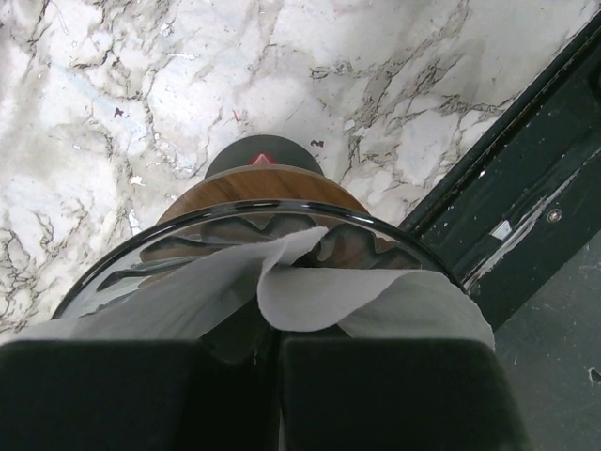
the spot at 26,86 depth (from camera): 0.236 m
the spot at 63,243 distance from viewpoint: 0.273 m
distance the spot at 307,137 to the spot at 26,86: 0.186 m
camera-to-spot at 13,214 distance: 0.262 m
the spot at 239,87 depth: 0.249 m
